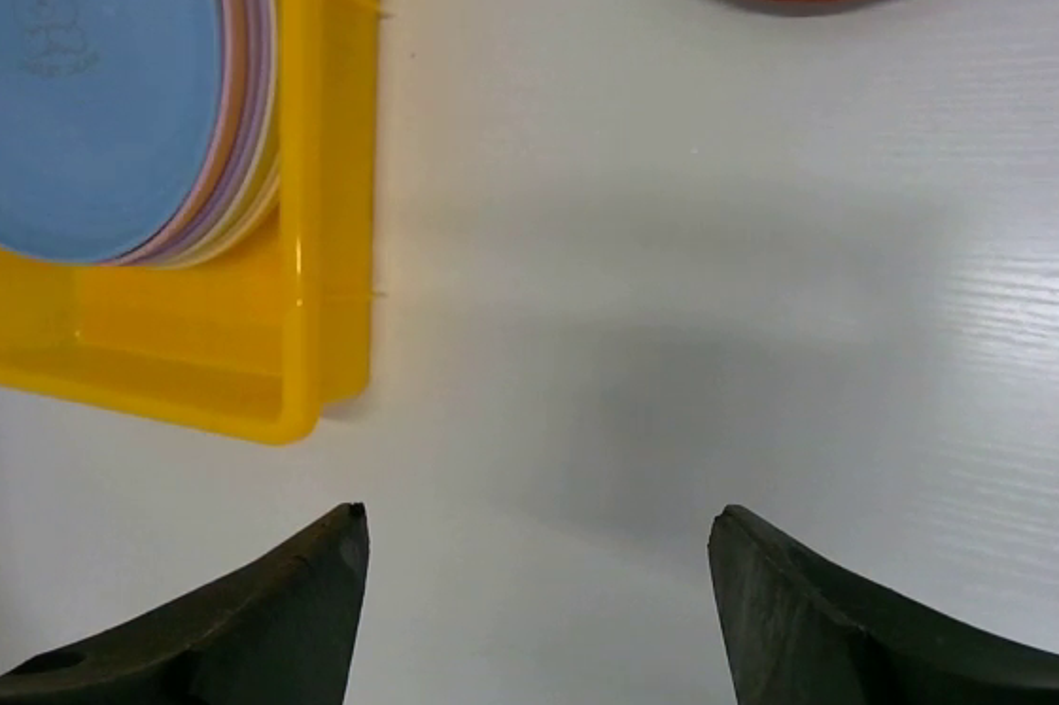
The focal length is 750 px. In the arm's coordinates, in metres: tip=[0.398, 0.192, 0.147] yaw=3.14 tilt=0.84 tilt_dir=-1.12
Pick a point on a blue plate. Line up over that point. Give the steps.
Blue plate: at (78, 57)
Going straight down, the gripper lands at: (722, 420)
Offset right in the picture ≈ -0.273 m
Offset up in the picture ≈ 0.158 m
Picture right, in the arm's axes = (cos(yaw), sin(yaw)) = (cos(3.14), sin(3.14)) = (-1.000, 0.002)
Picture up, in the arm's axes = (-sin(yaw), cos(yaw)) = (-0.002, -1.000)
Move = offset right · picture right + offset up · picture up = -0.273 · (-1.000, 0.002) + 0.158 · (-0.002, -1.000) = (0.273, -0.159) m
Goal = tip + move = (0.398, 0.192) + (0.273, -0.159) = (0.671, 0.033) m
Distance to move = √(0.273² + (-0.159)²) = 0.316 m
Lined up already (within 0.02 m)? 0.316 ≥ 0.02, so no
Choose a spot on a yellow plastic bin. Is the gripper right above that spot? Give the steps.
Yellow plastic bin: at (239, 344)
Going straight down, the gripper lands at: (722, 420)
Offset right in the picture ≈ -0.255 m
Offset up in the picture ≈ 0.028 m
Picture right, in the arm's axes = (cos(yaw), sin(yaw)) = (cos(3.14), sin(3.14)) = (-1.000, 0.002)
Picture up, in the arm's axes = (-sin(yaw), cos(yaw)) = (-0.002, -1.000)
Move = offset right · picture right + offset up · picture up = -0.255 · (-1.000, 0.002) + 0.028 · (-0.002, -1.000) = (0.255, -0.029) m
Goal = tip + move = (0.398, 0.192) + (0.255, -0.029) = (0.653, 0.163) m
Distance to move = √(0.255² + (-0.029)²) = 0.257 m
Lined up (within 0.02 m)? 0.257 ≥ 0.02, so no
